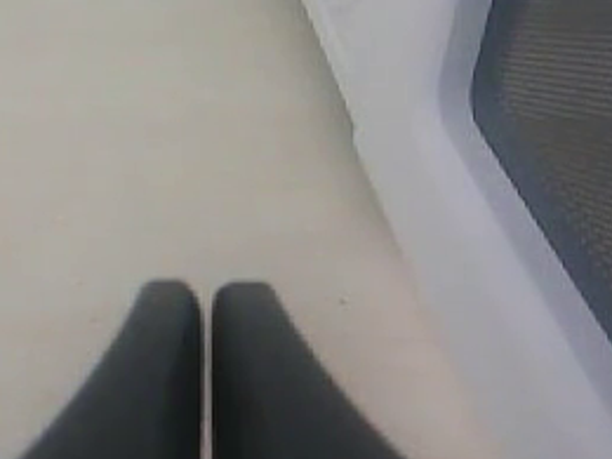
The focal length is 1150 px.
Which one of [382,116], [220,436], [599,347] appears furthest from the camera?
[382,116]

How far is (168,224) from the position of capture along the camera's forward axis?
0.410m

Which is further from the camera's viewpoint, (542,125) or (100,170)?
(100,170)

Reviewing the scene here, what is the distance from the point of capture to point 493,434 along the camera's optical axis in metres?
0.352

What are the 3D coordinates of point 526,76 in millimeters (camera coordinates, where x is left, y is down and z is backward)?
(-61, -43, -327)

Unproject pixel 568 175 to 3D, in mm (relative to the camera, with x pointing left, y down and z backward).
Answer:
(-68, -15, -309)

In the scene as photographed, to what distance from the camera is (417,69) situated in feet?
1.262

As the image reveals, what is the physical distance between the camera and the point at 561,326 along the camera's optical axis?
301mm

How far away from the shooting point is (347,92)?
46.1 cm

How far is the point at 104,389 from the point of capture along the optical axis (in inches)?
3.60

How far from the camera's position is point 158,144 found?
44.5cm

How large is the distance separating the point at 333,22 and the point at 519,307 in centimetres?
18.9

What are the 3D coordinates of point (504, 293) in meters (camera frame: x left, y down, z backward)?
(-0.054, 0.017, -0.326)

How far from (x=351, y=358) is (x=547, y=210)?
0.286ft

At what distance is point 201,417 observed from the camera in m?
0.092

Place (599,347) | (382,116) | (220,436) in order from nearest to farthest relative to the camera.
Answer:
(220,436) → (599,347) → (382,116)

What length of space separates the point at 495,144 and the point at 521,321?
58 millimetres

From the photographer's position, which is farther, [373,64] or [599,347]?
[373,64]

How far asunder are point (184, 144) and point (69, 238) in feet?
0.230

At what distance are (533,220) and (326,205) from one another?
116 millimetres

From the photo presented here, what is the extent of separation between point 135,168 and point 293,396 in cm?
35.0

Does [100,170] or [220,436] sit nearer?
[220,436]

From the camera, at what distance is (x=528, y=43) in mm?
324
